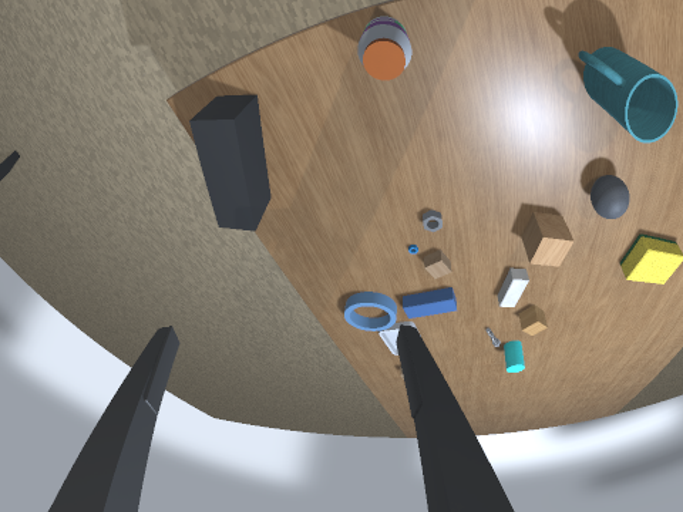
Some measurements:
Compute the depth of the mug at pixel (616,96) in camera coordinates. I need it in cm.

20.6

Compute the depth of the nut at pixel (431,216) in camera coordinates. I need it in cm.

42.2

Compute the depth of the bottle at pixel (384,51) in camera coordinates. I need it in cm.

19.8

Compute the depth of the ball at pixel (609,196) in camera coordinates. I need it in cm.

30.8

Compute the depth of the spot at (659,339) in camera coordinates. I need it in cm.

58.5

